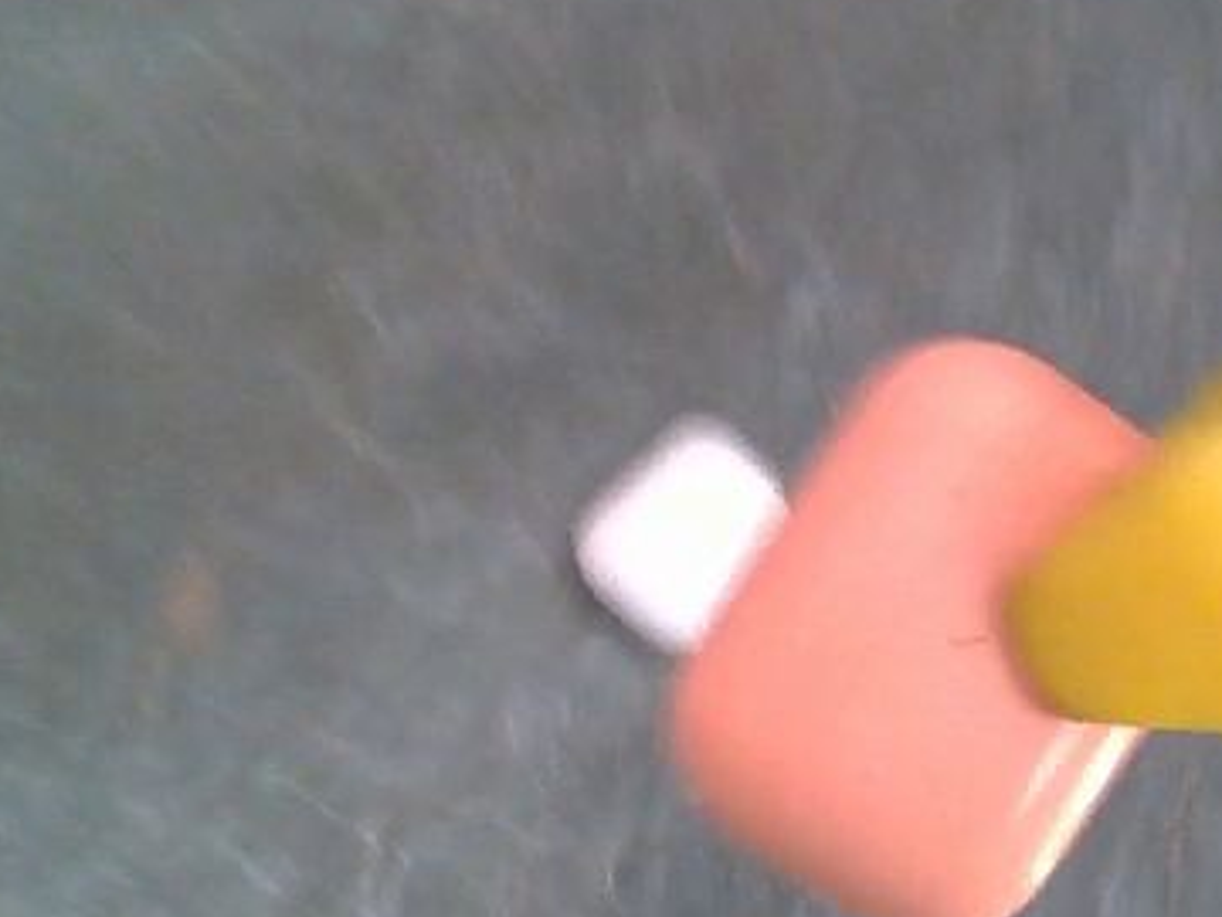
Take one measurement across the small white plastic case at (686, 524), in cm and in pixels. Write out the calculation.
Actual span ≈ 6.0 cm
Edge pixels: (614, 609), (751, 449)
Span in pixels = √((751 - 614)² + (609 - 449)²) = 211 px
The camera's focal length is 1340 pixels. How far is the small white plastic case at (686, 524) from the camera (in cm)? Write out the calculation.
Depth = focal length × actual span / span in pixels = 1340 × 6.0 / 211 = 38.1 cm
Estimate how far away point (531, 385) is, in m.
0.383
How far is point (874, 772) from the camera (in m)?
0.134
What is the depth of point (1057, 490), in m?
0.135
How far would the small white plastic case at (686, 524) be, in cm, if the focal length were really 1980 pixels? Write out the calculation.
Depth = focal length × actual span / span in pixels = 1980 × 6.0 / 211 = 56.3 cm
